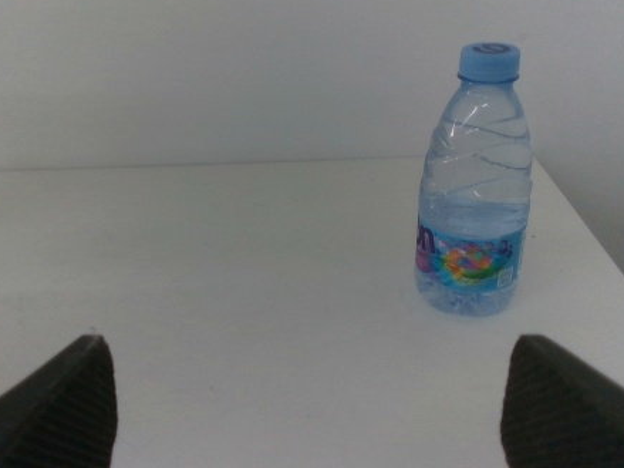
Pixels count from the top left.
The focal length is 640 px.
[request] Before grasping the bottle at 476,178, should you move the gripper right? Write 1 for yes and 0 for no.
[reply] 1
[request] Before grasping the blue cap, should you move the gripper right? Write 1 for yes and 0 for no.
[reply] 1
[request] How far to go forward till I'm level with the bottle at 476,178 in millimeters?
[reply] 247
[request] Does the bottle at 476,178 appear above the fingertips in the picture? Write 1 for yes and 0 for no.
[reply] 1
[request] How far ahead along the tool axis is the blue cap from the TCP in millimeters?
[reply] 239
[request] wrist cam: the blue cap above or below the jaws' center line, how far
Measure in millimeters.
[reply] 28 up
